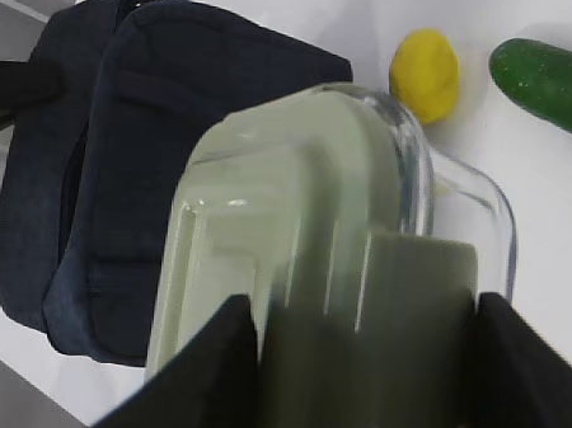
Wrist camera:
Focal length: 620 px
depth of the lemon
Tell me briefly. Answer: 42.5 cm from the camera.
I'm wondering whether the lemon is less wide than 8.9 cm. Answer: Yep
